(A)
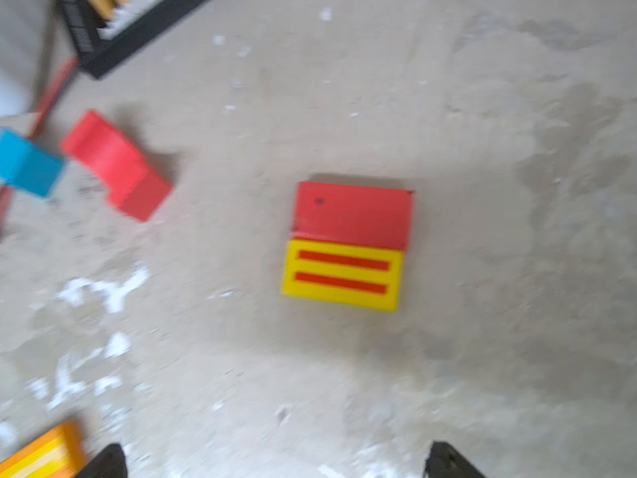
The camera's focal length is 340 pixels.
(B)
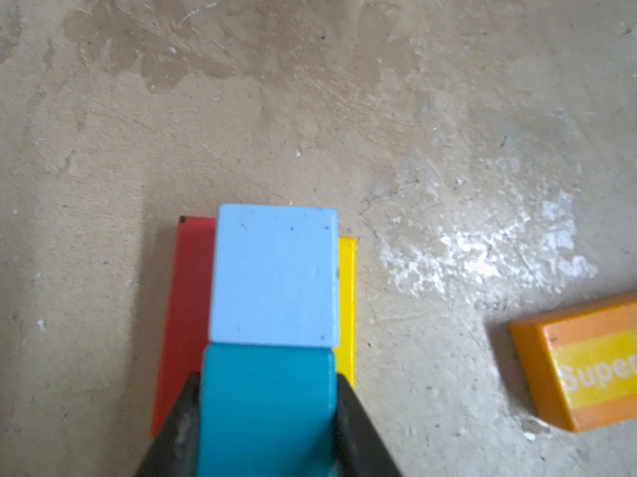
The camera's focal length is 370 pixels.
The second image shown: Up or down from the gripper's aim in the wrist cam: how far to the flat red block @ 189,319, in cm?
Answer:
Move 0.5 cm up.
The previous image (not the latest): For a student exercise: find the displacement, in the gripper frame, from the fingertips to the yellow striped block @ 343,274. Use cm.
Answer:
3.7 cm right, 0.6 cm up and 9.3 cm forward to get there.
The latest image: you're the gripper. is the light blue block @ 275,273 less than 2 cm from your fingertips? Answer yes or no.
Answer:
no
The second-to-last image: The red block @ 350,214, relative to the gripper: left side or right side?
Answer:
It's right for the red block @ 350,214.
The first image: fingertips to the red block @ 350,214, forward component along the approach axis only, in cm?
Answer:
Around 10.9 cm forward.
